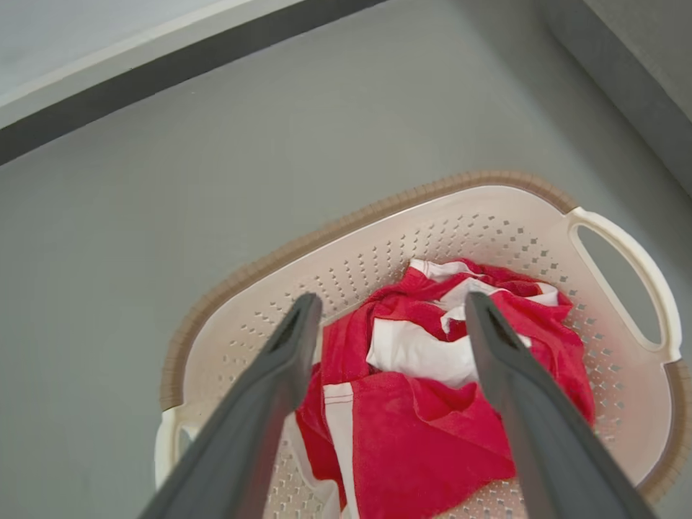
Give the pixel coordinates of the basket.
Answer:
(357,216)
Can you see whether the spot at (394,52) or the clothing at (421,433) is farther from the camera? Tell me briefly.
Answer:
Farther: the spot at (394,52)
